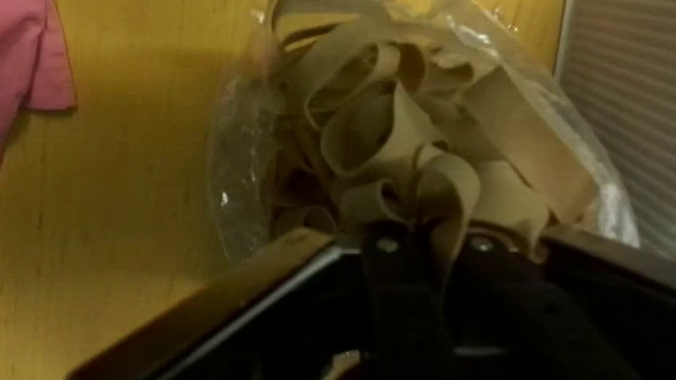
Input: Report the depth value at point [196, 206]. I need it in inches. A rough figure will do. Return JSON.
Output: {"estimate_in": 15}
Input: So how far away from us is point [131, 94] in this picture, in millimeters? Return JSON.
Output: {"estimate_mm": 349}
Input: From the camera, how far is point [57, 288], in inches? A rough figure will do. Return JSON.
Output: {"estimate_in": 16}
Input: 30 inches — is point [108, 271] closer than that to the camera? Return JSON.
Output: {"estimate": true}
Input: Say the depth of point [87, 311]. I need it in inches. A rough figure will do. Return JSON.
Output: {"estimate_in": 16}
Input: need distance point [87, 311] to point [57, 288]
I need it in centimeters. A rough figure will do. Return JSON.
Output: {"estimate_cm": 3}
